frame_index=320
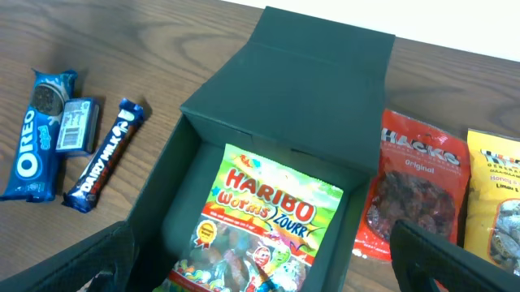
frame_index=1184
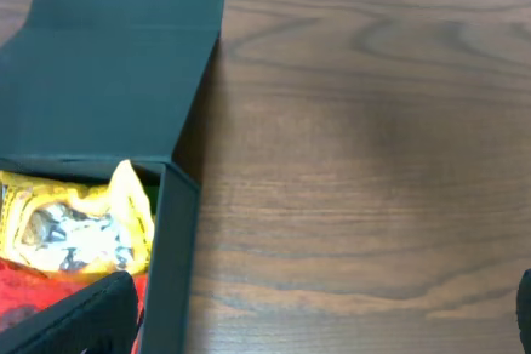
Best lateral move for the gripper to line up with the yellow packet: left.
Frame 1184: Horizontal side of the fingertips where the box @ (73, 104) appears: left
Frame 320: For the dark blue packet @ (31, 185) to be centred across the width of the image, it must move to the right.
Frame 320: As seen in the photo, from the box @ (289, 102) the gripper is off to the left.
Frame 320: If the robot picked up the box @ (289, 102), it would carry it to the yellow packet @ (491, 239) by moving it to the right in the frame.
